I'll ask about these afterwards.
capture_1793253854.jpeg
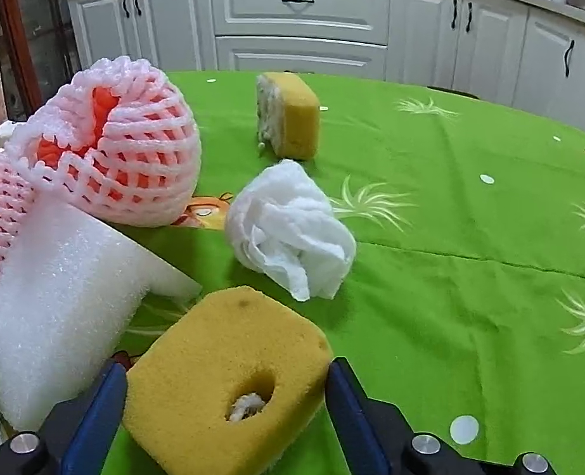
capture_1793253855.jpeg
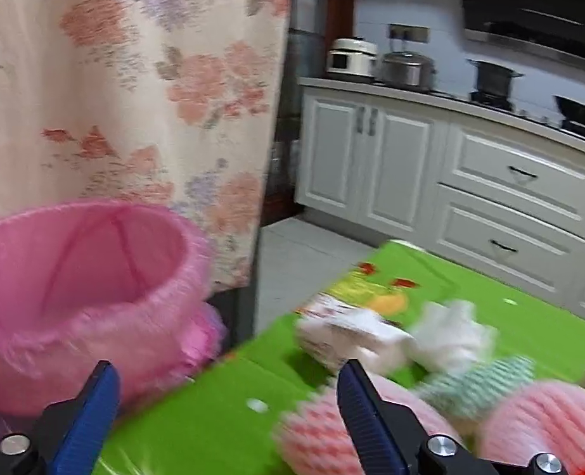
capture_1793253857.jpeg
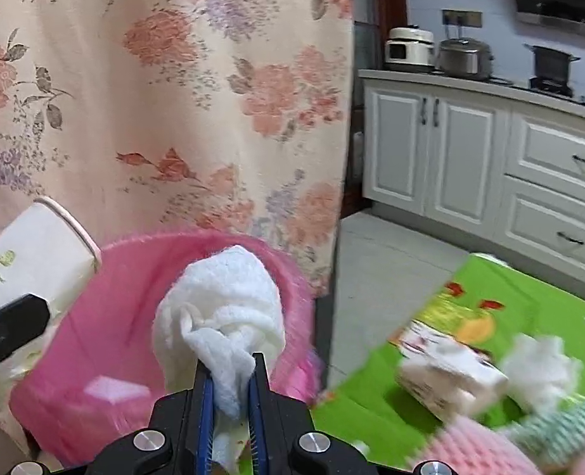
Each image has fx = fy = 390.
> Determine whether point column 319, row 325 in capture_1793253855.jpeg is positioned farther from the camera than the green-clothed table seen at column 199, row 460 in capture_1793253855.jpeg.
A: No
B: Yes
B
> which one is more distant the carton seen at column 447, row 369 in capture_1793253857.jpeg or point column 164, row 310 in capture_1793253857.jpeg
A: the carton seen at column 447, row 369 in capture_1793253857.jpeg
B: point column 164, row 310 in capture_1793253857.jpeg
A
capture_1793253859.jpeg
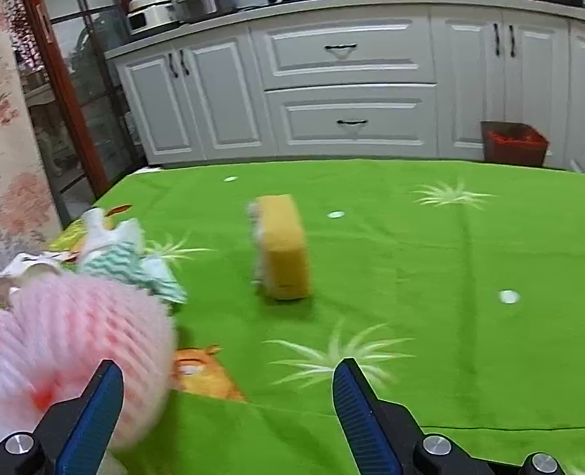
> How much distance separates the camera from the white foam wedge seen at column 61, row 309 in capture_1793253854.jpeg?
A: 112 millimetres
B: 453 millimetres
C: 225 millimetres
A
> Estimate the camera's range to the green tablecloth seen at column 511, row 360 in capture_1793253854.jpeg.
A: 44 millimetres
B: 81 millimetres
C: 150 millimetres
C
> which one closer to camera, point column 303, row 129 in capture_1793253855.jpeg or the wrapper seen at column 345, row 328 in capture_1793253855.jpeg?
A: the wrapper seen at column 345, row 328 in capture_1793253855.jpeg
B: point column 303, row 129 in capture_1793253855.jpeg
A
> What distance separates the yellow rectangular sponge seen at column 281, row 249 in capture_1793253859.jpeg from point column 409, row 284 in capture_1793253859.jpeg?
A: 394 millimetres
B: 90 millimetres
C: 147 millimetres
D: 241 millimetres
B
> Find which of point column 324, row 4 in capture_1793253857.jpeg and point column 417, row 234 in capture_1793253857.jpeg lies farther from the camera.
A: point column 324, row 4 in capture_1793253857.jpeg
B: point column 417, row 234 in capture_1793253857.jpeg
B
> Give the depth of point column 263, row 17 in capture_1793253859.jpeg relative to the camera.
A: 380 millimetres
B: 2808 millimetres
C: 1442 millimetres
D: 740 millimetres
C
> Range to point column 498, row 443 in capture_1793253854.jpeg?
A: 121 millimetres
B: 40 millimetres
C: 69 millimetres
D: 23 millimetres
A
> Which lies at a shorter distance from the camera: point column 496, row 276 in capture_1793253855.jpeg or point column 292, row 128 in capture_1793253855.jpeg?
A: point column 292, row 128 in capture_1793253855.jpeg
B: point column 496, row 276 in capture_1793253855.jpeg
B
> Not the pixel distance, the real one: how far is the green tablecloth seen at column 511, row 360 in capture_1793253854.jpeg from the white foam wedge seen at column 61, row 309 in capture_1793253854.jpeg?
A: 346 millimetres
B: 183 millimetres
B
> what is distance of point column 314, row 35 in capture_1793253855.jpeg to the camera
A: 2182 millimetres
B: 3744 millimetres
A
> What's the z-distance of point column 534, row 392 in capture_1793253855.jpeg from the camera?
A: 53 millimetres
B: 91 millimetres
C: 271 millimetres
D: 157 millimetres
D
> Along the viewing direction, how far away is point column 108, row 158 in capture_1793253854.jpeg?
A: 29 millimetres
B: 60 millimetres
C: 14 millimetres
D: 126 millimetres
D
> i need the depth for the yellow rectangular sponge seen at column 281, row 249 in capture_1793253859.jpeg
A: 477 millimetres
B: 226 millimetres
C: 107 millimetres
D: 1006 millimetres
B
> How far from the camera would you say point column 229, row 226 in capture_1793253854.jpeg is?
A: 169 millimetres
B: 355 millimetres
A
